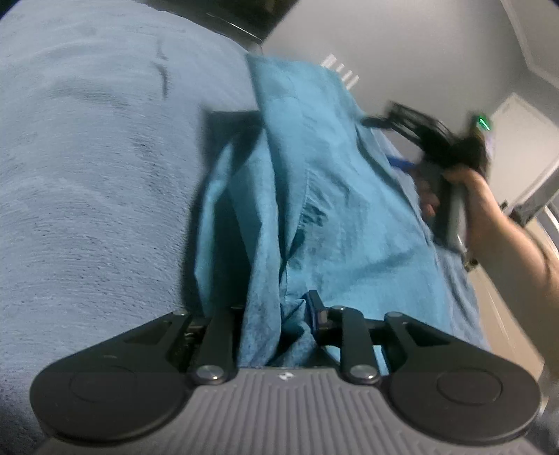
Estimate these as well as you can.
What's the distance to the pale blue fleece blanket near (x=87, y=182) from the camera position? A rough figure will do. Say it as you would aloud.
Fifteen centimetres

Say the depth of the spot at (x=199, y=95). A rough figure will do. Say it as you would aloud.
Thirty-four centimetres

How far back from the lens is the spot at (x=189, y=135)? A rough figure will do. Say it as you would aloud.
Twenty-nine centimetres

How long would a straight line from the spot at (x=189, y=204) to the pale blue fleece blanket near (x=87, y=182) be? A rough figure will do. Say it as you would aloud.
Ten centimetres

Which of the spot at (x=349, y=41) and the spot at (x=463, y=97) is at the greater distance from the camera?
The spot at (x=463, y=97)

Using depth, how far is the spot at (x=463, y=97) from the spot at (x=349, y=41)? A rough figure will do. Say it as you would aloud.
One hundred twenty-six centimetres

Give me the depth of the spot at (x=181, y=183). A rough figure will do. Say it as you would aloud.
Twenty-four centimetres

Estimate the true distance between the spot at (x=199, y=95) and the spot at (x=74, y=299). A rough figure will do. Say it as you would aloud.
Thirty-four centimetres

